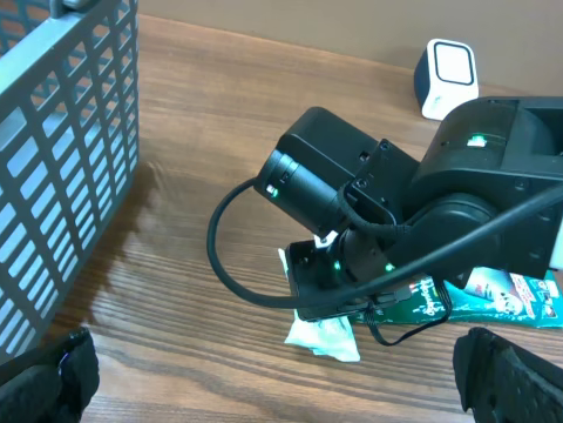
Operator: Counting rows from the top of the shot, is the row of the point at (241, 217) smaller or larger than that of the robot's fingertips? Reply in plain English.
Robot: The row number is smaller for the point at (241, 217).
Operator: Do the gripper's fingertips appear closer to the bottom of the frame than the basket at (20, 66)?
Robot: Yes.
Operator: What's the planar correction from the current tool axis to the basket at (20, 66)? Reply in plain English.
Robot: The alignment correction needed for the basket at (20, 66) in the tool frame is 14.5 cm left and 5.3 cm up.
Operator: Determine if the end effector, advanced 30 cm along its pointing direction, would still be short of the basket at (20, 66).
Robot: no
